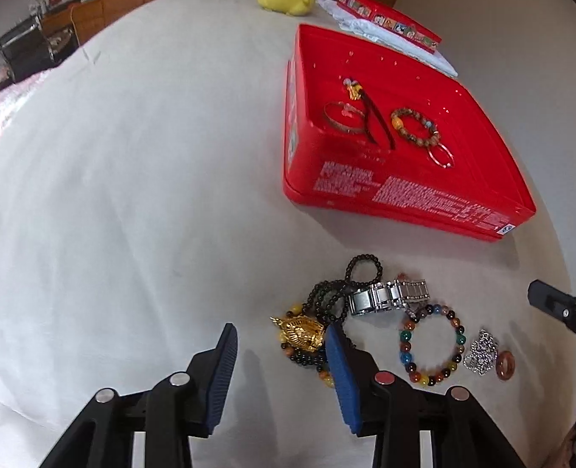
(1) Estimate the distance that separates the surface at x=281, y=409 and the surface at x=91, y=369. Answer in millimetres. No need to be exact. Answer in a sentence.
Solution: The distance separating the surface at x=281, y=409 and the surface at x=91, y=369 is roughly 116 millimeters.
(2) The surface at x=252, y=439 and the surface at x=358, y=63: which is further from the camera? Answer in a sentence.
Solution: Comparing the surface at x=252, y=439 with the surface at x=358, y=63, the object at greater depth is the surface at x=358, y=63.
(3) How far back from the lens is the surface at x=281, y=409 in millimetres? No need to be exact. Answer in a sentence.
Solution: Relative to the camera, the surface at x=281, y=409 sits at a depth of 121 millimeters.
